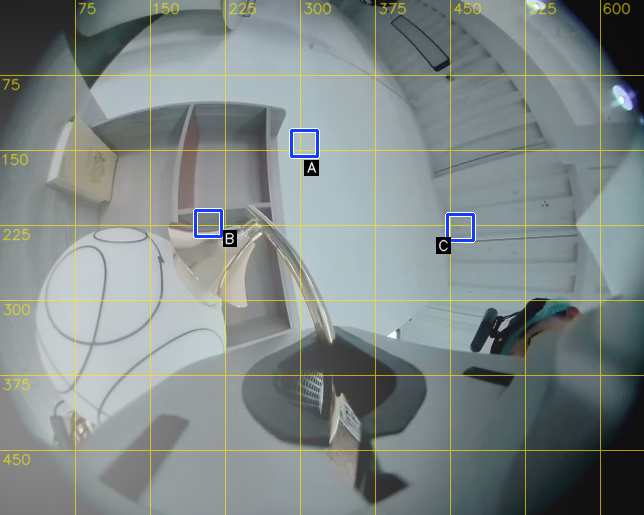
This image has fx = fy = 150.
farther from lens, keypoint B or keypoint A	keypoint A
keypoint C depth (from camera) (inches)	45.5
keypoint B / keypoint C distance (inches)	71.6
